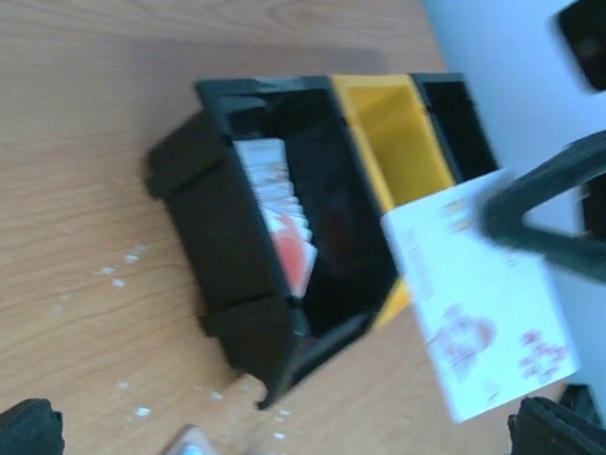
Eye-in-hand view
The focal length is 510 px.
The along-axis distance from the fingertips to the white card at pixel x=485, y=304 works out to 9.3 cm.
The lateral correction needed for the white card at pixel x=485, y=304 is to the right.
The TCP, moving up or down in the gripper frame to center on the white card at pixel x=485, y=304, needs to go 2.9 cm down.
